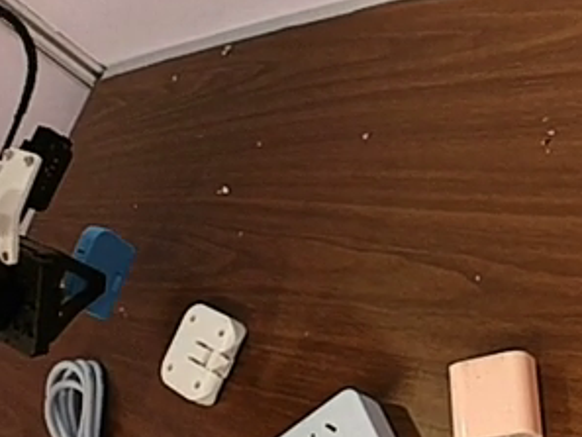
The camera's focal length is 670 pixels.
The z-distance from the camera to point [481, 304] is 0.358m.
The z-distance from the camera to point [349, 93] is 0.514m.
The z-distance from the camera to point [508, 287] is 0.352m.
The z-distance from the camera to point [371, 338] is 0.395m.
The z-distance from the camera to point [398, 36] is 0.511m.
